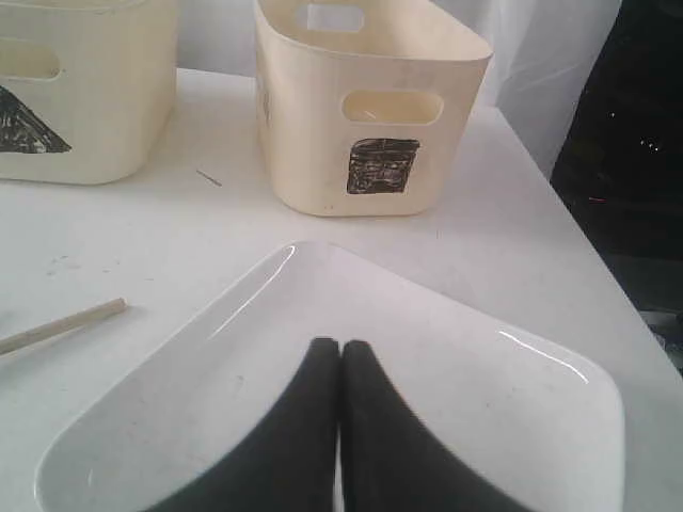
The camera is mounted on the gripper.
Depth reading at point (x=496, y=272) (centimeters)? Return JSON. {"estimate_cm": 42.4}
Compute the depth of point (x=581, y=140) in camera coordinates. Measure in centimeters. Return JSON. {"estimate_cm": 89.3}
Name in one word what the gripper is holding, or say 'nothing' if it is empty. Nothing
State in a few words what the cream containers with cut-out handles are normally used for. Storing or carrying things
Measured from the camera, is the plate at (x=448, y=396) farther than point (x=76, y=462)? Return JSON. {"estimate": true}
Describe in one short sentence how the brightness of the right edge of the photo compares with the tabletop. The right edge is much darker than the brightly lit tabletop.
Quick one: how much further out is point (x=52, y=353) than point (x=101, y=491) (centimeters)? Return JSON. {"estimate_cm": 5.9}
